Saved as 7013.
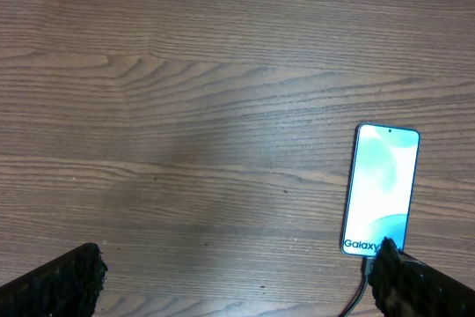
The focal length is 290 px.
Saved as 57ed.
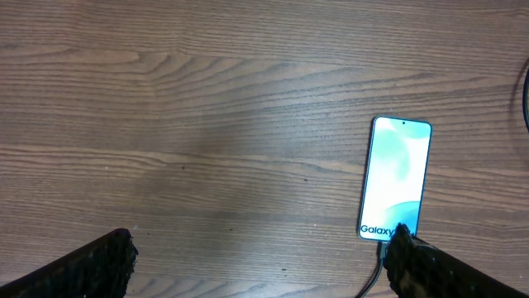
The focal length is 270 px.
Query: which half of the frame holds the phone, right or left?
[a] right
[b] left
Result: a
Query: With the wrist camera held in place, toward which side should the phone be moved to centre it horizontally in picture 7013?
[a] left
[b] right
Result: a
